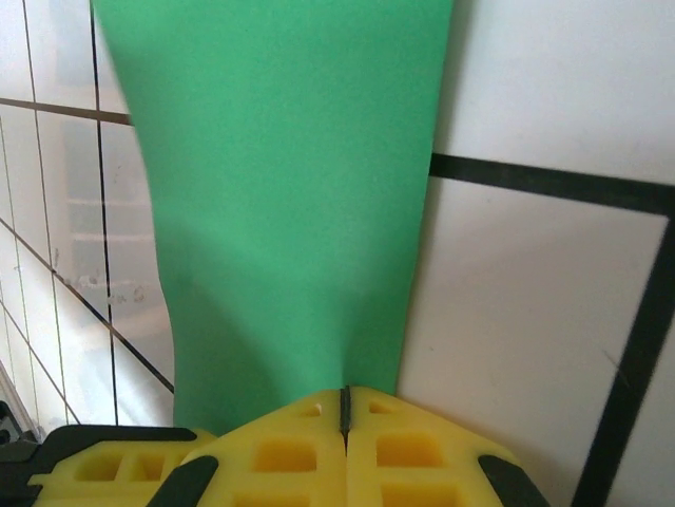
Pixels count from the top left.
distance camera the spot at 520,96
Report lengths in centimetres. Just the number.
6.2
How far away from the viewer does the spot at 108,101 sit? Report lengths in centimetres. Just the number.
16.7
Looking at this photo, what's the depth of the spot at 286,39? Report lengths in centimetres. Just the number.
8.9
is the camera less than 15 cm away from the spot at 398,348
Yep
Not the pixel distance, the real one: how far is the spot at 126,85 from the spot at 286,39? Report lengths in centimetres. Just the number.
8.5
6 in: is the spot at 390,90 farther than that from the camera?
Nope
